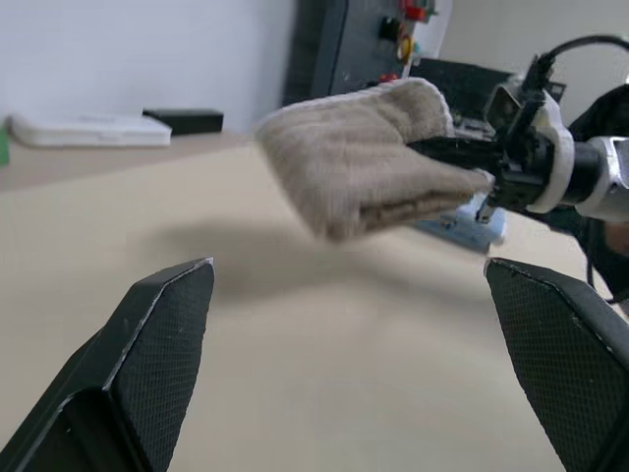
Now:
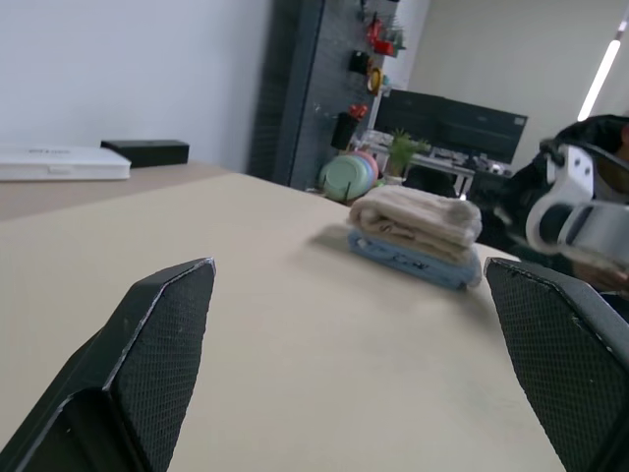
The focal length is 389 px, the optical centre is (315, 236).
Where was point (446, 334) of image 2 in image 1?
[472, 287]
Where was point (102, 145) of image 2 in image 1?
[144, 113]
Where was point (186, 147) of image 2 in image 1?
[220, 116]
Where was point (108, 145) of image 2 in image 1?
[150, 113]
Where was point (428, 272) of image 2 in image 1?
[455, 234]
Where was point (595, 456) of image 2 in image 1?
on the gripper
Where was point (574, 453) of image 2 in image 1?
on the gripper
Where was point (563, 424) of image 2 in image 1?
on the gripper
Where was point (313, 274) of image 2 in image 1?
hidden
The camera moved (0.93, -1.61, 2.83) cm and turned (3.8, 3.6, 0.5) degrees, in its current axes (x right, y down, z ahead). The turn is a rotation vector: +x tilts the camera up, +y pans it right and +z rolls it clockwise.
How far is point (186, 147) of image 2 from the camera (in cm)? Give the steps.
Same point in image 1: (220, 116)
Lens distortion: small
Corrected for the turn = (220, 116) rotated by (-3.8, -3.6, -0.5) degrees = (195, 143)
Shift in x = 195 - 186 = 9 px, too small to triangulate
Estimated depth ≈ 74.8 cm
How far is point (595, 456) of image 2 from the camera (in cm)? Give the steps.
Same point in image 1: it moves with the camera, so can't triangulate
Estimated depth ≈ 6.3 cm
